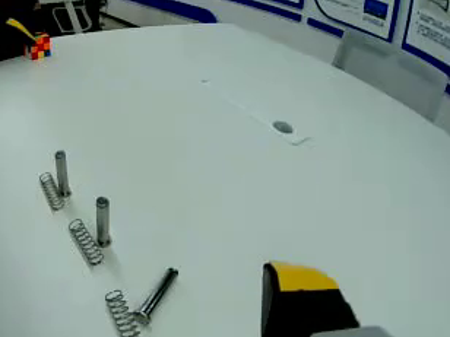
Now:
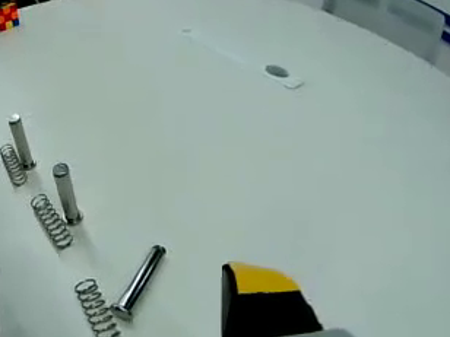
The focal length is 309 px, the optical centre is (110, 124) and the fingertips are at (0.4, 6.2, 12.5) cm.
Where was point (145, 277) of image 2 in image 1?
[161, 292]
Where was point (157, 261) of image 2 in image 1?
[171, 280]
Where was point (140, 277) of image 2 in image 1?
[157, 291]
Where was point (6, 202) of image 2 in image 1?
[44, 223]
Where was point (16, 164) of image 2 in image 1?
[55, 191]
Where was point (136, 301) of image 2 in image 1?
[154, 309]
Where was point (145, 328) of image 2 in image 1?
[159, 332]
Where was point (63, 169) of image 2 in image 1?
[104, 202]
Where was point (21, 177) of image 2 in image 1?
[59, 202]
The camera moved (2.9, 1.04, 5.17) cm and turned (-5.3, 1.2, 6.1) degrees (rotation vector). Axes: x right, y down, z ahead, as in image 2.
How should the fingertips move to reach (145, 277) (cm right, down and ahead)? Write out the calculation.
In image 1: (161, 292)
Lens distortion: too large to triangulate
Depth: about 18.7 cm
Right of the camera: about 2.3 cm
Down from the camera: about 10.2 cm
From the fingertips = (right, down, depth) - fingertips = (2.3, 10.2, 18.7) - (0.4, 6.2, 12.5) = (1.9, 4.0, 6.2) cm
Would closing now pinch that exact spot? no
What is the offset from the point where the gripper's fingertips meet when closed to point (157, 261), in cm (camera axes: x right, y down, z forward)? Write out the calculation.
In image 1: (171, 280)
Lens distortion: too large to triangulate
Depth: about 19.8 cm
Right of the camera: about 3.2 cm
Down from the camera: about 9.5 cm
From the fingertips = (right, down, depth) - fingertips = (3.2, 9.5, 19.8) - (0.4, 6.2, 12.5) = (2.8, 3.3, 7.3) cm
Would closing now pinch that exact spot? no
